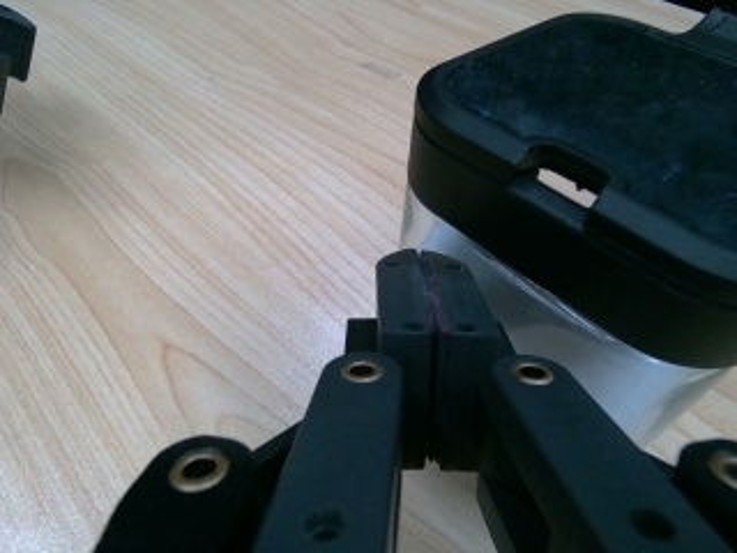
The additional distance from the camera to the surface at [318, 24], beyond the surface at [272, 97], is 7 cm.
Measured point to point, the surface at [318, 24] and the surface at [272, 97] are 10 cm apart.
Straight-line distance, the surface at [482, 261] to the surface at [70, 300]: 14 cm.
